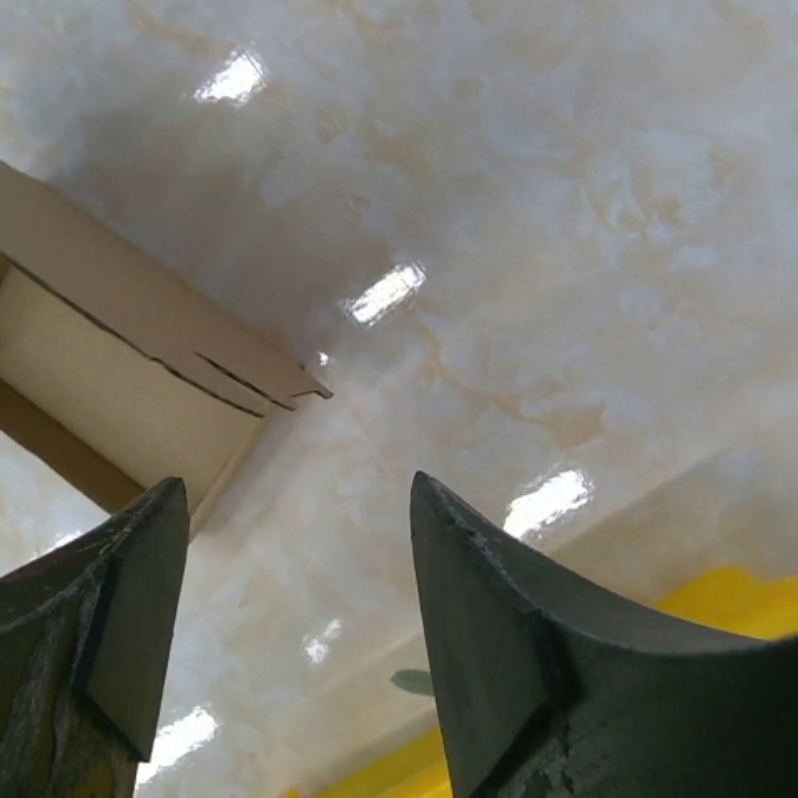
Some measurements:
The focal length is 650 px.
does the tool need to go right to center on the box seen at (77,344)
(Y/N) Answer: N
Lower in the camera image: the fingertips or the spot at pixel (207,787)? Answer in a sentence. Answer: The spot at pixel (207,787) is lower in the camera image.
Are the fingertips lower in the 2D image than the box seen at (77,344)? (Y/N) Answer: Y.
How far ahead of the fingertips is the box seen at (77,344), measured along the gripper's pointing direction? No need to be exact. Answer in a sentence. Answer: It's 11 cm.
